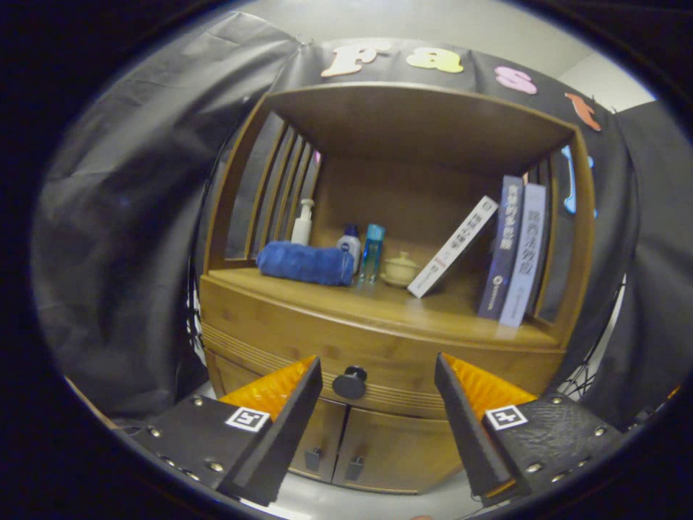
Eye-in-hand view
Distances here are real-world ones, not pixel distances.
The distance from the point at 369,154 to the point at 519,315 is 54.9 centimeters.
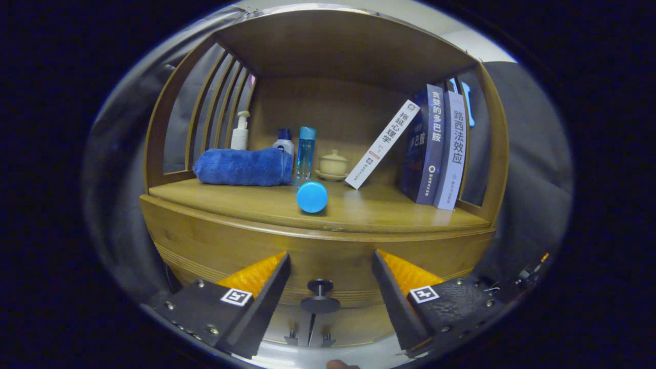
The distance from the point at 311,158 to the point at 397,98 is 37.0 centimeters.
